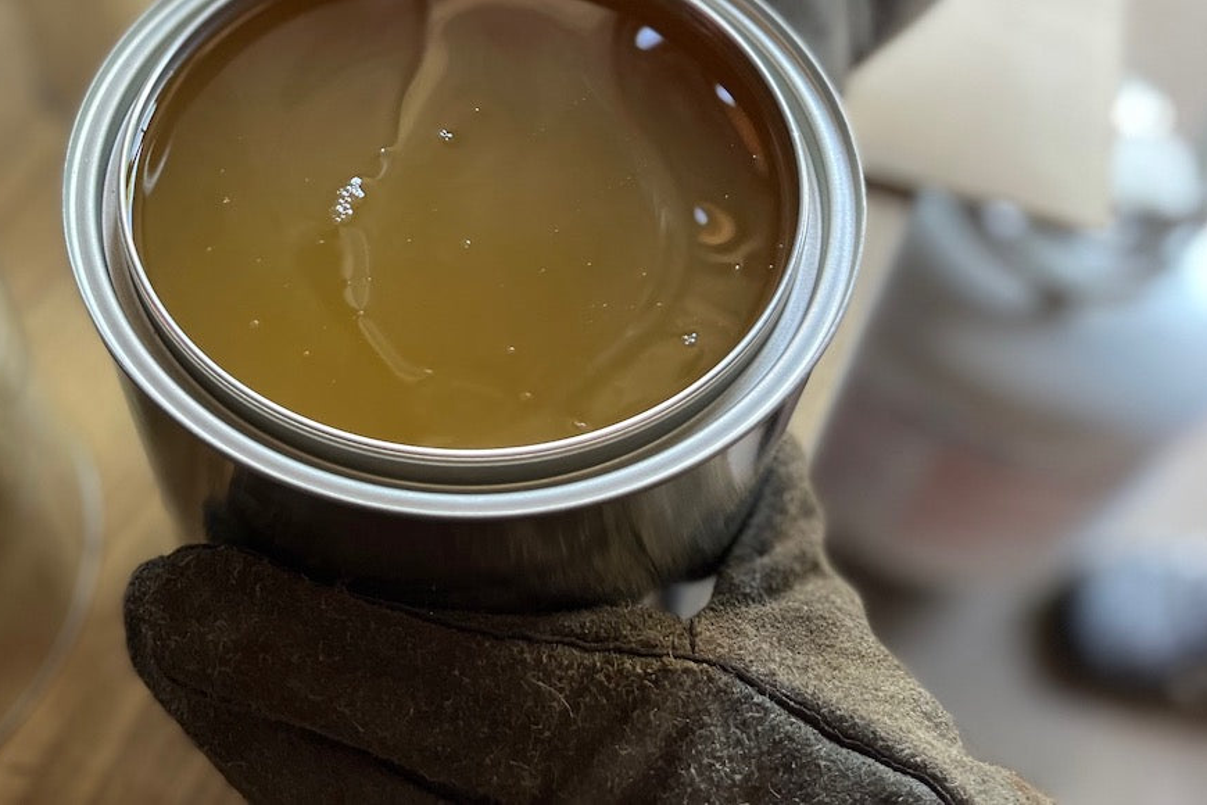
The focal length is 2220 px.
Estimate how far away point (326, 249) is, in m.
0.32
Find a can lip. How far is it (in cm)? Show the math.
Pixel: (476, 469)
Edges: (71, 196), (856, 263)
Apparent size = sqrt((856 - 71)^2 + (263 - 196)^2) = 788 px
True size: about 10.9 cm
Depth = focal length * true size / apparent size = 2220 * 10.9 / 788 = 30.7 cm
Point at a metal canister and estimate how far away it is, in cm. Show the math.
Pixel: (465, 497)
Edges: (65, 183), (784, 417)
Apparent size = sqrt((784 - 65)^2 + (417 - 183)^2) = 756 px
True size: about 10.3 cm
Depth = focal length * true size / apparent size = 2220 * 10.3 / 756 = 30.2 cm
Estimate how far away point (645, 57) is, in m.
0.34
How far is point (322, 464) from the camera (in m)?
0.29
